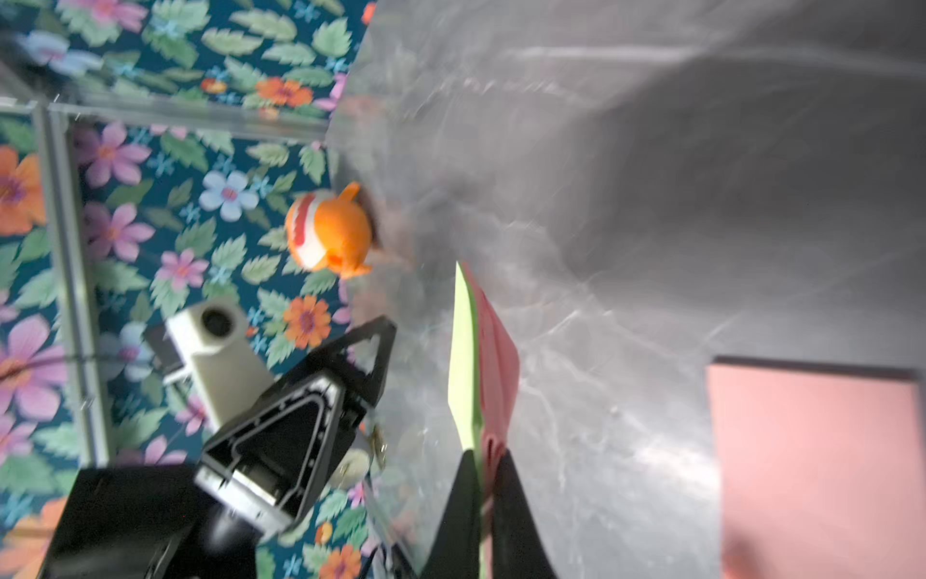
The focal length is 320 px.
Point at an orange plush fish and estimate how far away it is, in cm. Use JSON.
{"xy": [329, 232], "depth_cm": 45.9}
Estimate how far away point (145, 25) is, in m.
0.409
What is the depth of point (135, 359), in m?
0.563
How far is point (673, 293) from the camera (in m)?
0.142
